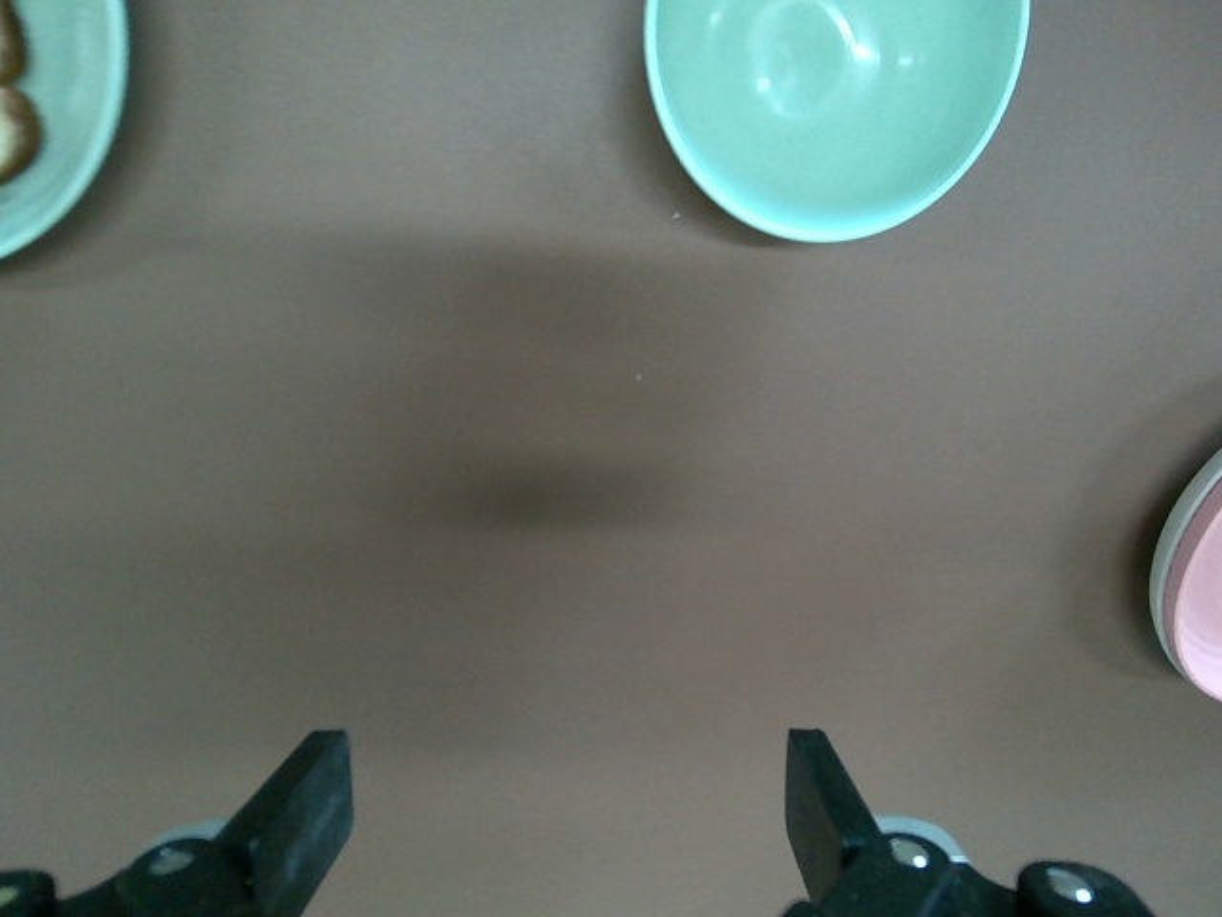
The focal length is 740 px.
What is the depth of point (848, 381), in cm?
35.3
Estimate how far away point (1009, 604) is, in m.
0.411
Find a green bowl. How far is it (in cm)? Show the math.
Pixel: (825, 119)
Endpoints: (661, 121), (999, 121)
Span in the image = 999 - 661 = 338 px
Actual span ≈ 12.2 cm
Distance = focal length * actual span / span in the image = 740 * 12.2 / 338 = 26.7 cm
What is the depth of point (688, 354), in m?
0.339
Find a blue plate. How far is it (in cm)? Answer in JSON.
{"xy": [73, 81], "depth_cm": 26.7}
